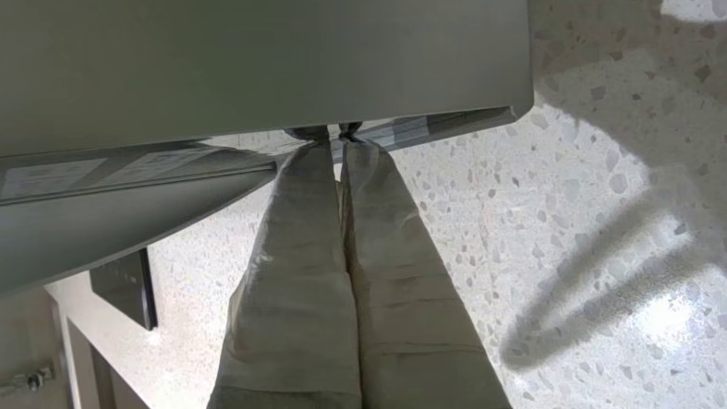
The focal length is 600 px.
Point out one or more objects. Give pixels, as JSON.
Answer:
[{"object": "microwave", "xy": [101, 38]}]

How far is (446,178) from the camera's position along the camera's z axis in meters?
0.192

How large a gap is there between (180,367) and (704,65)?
0.419m

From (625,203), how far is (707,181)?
1.7 cm

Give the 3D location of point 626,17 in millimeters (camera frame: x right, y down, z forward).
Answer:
(58, -42, 140)

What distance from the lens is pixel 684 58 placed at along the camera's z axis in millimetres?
129

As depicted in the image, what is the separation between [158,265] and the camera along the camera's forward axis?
46.6 cm

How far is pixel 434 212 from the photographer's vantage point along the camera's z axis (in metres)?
0.196

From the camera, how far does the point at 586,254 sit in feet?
0.502

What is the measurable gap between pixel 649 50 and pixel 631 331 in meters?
0.064

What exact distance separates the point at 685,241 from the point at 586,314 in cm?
3.2

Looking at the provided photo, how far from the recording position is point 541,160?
163 millimetres

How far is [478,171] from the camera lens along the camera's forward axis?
18.1 cm

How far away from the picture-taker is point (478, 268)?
0.600 feet

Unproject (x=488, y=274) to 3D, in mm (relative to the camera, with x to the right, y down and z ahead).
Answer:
(35, 20, 180)
